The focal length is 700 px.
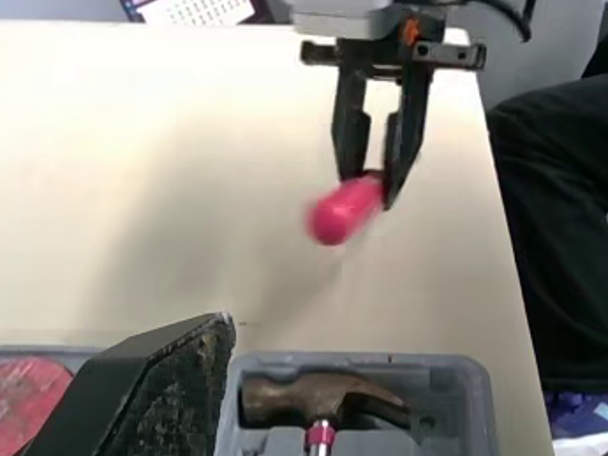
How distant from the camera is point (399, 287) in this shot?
0.37 meters

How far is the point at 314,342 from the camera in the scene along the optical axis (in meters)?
0.35

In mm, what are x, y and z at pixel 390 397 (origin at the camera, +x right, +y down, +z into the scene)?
(36, 70, 283)

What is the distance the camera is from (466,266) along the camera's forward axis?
1.253 feet

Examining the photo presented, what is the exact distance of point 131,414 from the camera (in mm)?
71

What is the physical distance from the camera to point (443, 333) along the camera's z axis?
13.57 inches

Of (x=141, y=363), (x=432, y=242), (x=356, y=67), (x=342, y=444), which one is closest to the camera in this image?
(x=141, y=363)

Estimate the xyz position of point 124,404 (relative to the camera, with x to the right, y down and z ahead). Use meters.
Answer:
(-0.018, 0.018, 0.071)

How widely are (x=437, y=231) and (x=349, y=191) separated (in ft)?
0.28

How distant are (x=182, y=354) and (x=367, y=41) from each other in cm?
25.2

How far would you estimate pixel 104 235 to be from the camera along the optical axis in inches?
17.41

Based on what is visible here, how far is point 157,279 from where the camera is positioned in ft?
1.32

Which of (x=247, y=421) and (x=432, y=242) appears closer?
(x=247, y=421)

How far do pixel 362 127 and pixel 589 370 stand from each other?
24.39 inches

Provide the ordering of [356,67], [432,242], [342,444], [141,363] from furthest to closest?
1. [432,242]
2. [356,67]
3. [342,444]
4. [141,363]

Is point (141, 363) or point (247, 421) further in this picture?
point (247, 421)

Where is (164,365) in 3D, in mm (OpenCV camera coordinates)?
(-15, 15, 80)

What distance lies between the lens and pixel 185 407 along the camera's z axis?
0.09 metres

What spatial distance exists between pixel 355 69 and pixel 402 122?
0.03 metres

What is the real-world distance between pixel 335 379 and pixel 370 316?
0.07 m

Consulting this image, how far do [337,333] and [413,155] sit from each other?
0.324ft

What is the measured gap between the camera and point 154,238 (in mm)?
433

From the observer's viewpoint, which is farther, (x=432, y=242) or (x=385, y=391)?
(x=432, y=242)
